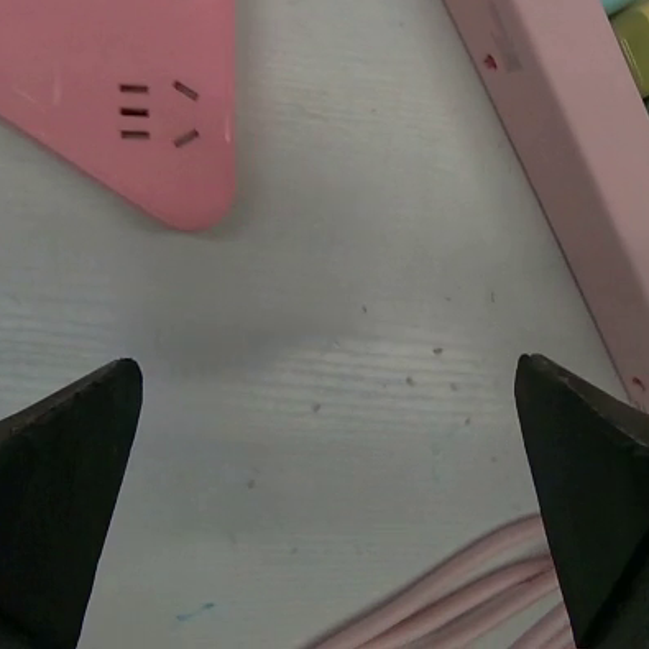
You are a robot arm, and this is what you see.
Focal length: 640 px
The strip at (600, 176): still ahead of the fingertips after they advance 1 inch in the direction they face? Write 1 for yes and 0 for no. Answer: 1
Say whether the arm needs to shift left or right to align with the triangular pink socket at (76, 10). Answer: Left
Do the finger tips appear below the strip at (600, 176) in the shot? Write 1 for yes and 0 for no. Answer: 1
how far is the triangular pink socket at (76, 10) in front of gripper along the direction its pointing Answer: 0.082 meters
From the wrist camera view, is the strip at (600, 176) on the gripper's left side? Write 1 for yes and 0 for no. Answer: 0
